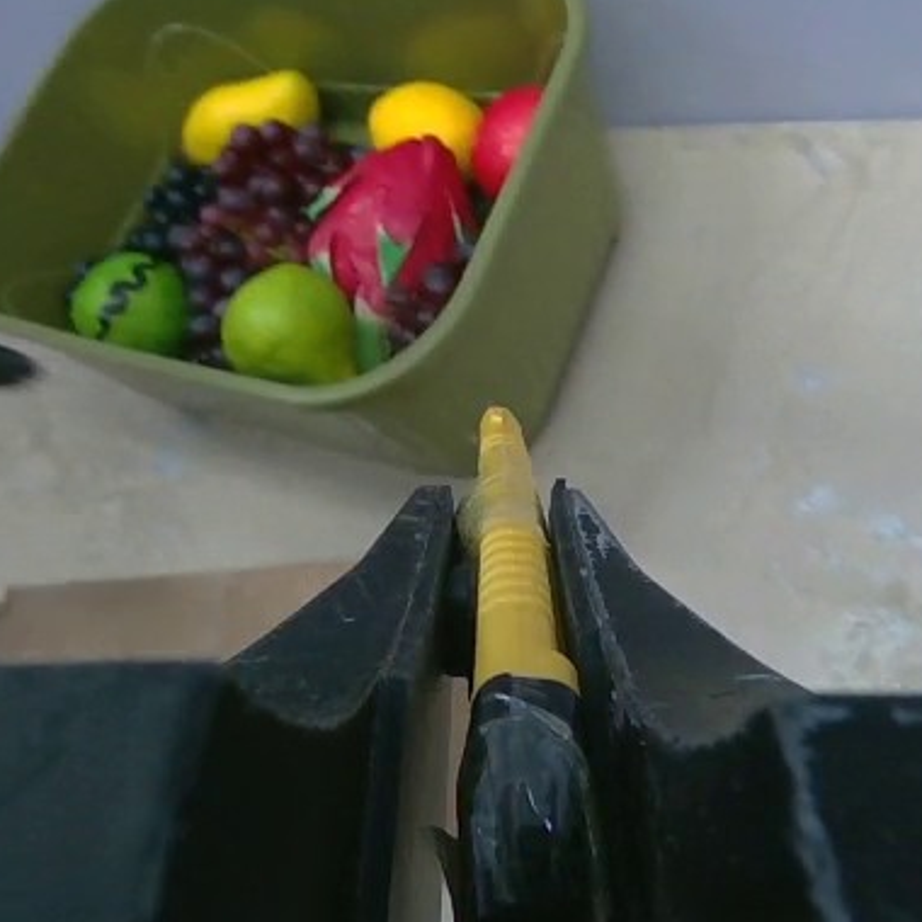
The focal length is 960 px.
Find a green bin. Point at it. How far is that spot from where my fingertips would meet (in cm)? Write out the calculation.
Where the fingertips would meet: pixel (502, 508), depth ≈ 14.9 cm
Green bin: pixel (484, 25), depth ≈ 56.9 cm
Ahead = object depth − fingertip depth = 56.9 − 14.9 = 42.0 cm
Right of the fingertips ≈ -1.5 cm
Down from the fingertips ≈ -23.8 cm
Distance = √(ahead² + right² + down²) = √(42.0² + (-1.5)² + (-23.8)²) = 48.3 cm
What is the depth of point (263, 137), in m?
0.623
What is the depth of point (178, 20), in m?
0.665
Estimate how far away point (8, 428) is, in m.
0.741
